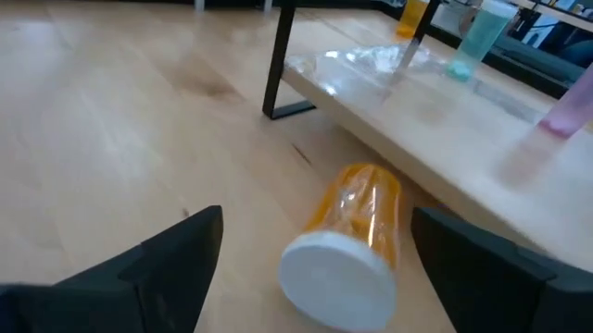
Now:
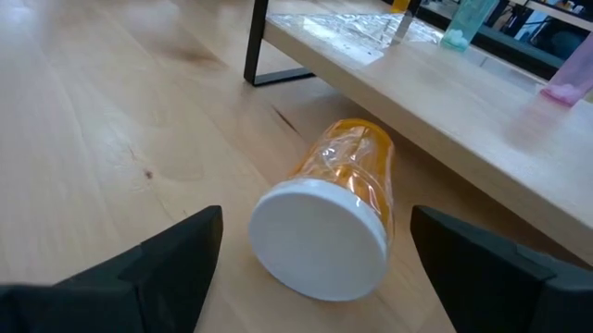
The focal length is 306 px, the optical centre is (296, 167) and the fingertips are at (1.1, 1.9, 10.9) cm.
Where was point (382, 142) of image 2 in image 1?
[390, 187]
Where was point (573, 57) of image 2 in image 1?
[574, 89]
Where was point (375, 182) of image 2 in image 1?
[386, 229]
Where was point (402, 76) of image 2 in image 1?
[403, 114]
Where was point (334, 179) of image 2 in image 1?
[350, 232]
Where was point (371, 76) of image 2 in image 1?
[374, 117]
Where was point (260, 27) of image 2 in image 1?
[279, 69]
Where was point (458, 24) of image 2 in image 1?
[461, 56]
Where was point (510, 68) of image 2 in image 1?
[513, 98]
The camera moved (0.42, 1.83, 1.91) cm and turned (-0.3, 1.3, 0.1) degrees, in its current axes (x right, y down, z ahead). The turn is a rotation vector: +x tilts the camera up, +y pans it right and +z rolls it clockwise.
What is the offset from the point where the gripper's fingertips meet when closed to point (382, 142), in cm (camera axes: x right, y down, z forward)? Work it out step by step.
Same point in image 1: (390, 187)
Lens distortion: small
With the camera's turn undone = (390, 187) rotated by (0.3, -1.3, -0.1) degrees = (382, 185)
Disparity in y = 185 - 142 = 43 px
Pixels from centre = 185 - 167 = 18 px
Depth = (focal length * move down - pixels from centre * move ahead) / disparity = (306 * 1.83 - 18 * 1.91) / 43 = (559.98 - 34.38) / 43 = 525.6 / 43 = 12.2 cm
Right of the camera = (x - centre x) * depth / focal length = (382 - 296) * 12.2 / 306 = 3.4 cm
Down from the camera = (y - centre y) * depth / focal length = (142 - 167) * 12.2 / 306 = -1.0 cm
From the fingertips = (right, down, depth) - fingertips = (3.4, -1.0, 12.2) - (1.1, 1.9, 10.9) = (2.3, -2.9, 1.3) cm
Between the fingers? no
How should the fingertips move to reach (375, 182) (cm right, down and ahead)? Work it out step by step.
Same point in image 1: (386, 229)
Lens distortion: small
With the camera's turn undone = (386, 229) rotated by (0.3, -1.3, -0.1) degrees = (379, 227)
Disparity in y = 227 - 182 = 45 px
Pixels from centre = 227 - 167 = 60 px
Depth = (focal length * move down - pixels from centre * move ahead) / disparity = (306 * 1.83 - 60 * 1.91) / 45 = (559.98 - 114.6) / 45 = 445.38 / 45 = 9.9 cm
Right of the camera = (x - centre x) * depth / focal length = (375 - 296) * 9.9 / 306 = 2.6 cm
Down from the camera = (y - centre y) * depth / focal length = (182 - 167) * 9.9 / 306 = 0.5 cm
From the fingertips = (right, down, depth) - fingertips = (2.6, 0.5, 9.9) - (1.1, 1.9, 10.9) = (1.5, -1.4, -1.0) cm
Between the fingers? maybe
